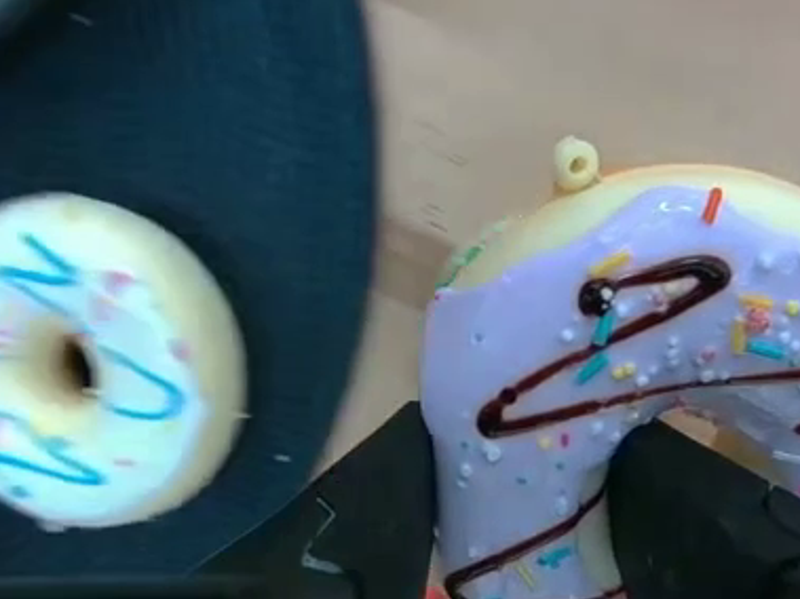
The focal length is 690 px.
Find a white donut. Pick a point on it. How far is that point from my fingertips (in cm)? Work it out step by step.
Where the fingertips would meet: at (532, 442), depth ≈ 10.9 cm
White donut: at (110, 397), depth ≈ 15.9 cm
Forward = object depth − fingertip depth = 15.9 − 10.9 = 5.0 cm
Right of the fingertips ≈ -9.3 cm
Down from the fingertips ≈ -0.2 cm
Total distance = √(forward² + right² + down²) = √(5.0² + (-9.3)² + (-0.2)²) = 10.6 cm
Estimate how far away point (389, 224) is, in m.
0.171
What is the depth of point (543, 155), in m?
0.162
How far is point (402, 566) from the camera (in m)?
0.073
